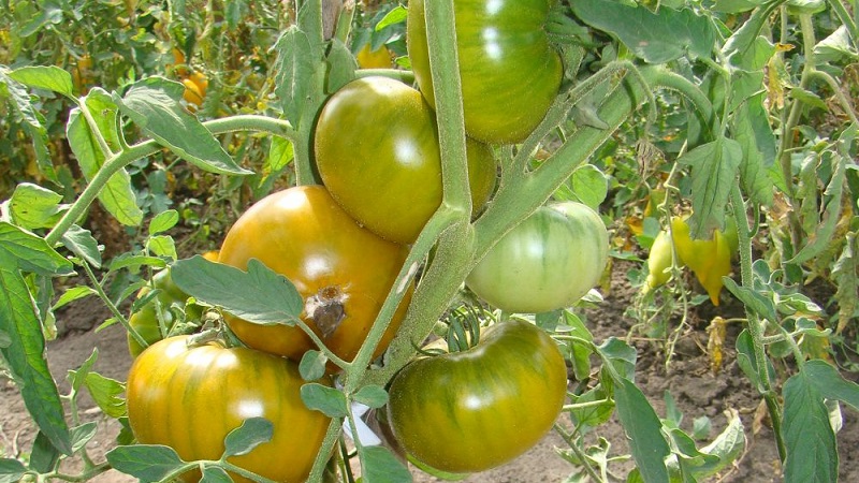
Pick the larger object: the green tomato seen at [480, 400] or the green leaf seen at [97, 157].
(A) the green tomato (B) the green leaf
(A) the green tomato
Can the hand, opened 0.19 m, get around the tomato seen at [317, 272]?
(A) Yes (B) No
(A) Yes
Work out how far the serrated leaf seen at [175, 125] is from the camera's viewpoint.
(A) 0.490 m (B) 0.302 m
(A) 0.490 m
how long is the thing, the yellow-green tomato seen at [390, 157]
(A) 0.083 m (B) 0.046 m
(A) 0.083 m
